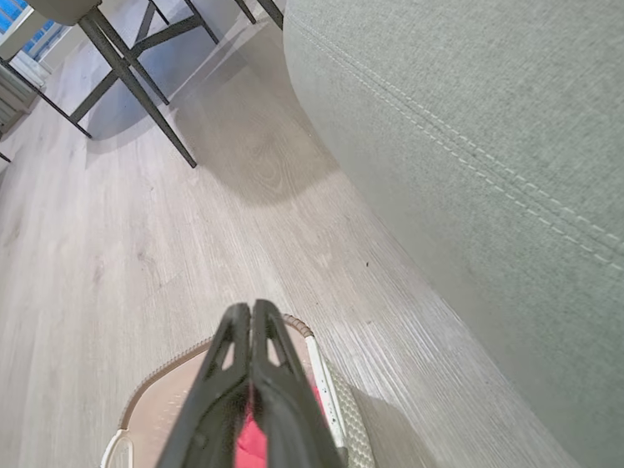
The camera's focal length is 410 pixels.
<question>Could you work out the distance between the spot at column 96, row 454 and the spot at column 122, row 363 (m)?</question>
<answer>Approximately 0.171m.</answer>
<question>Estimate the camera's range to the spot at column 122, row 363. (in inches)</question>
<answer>Approximately 30.8in.</answer>
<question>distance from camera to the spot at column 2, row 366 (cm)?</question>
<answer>Approximately 103.4cm.</answer>
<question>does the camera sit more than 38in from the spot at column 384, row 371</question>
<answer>No.</answer>
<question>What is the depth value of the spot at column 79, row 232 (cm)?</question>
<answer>Approximately 121.8cm.</answer>
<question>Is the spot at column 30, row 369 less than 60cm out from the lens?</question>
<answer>No.</answer>
